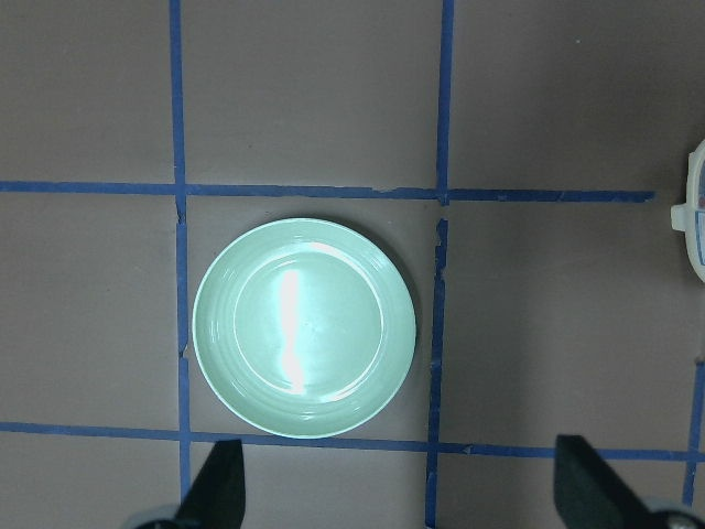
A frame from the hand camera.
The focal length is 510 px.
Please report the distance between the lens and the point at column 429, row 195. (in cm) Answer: 46.3 cm
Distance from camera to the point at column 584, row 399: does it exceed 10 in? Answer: yep
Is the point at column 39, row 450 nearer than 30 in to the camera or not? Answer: yep
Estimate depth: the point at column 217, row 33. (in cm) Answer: 45.6 cm
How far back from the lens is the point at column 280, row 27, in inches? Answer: 17.8 in
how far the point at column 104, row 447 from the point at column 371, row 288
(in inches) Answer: 12.4 in
